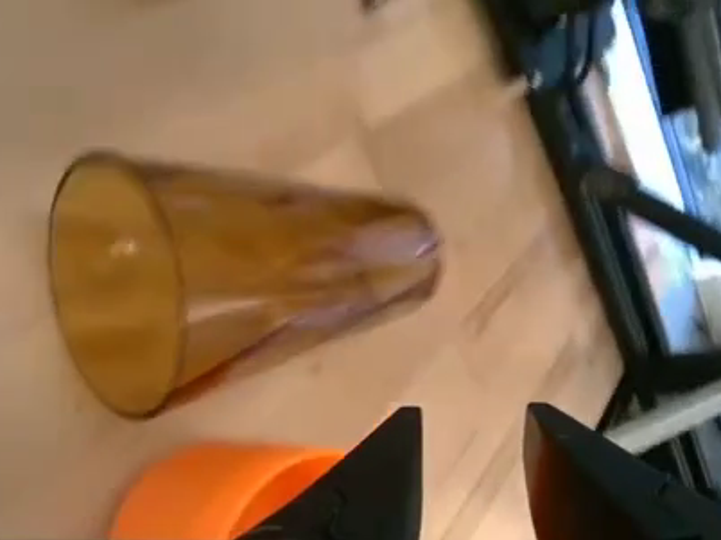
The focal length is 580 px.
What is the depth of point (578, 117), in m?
0.496
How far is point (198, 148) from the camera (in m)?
0.267
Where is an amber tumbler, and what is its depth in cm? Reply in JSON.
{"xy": [219, 266], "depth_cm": 18.2}
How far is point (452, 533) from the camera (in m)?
0.373
